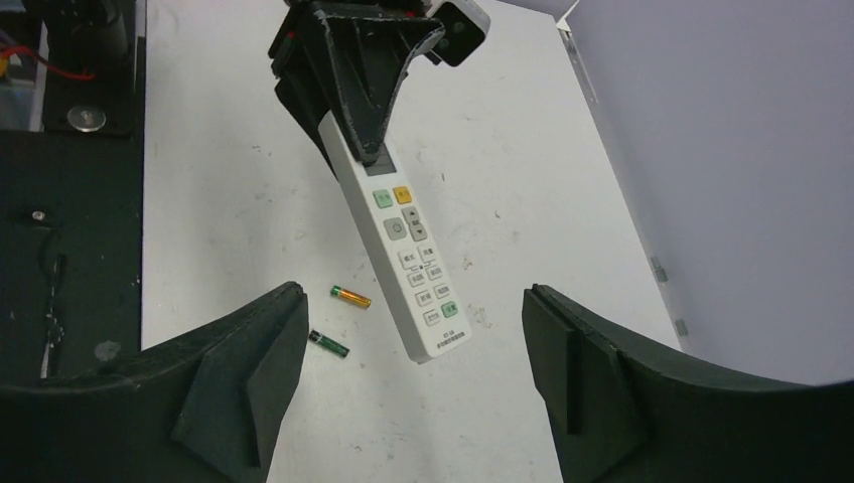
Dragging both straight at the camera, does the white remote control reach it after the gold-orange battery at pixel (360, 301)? no
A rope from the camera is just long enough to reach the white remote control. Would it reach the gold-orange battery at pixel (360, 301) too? no
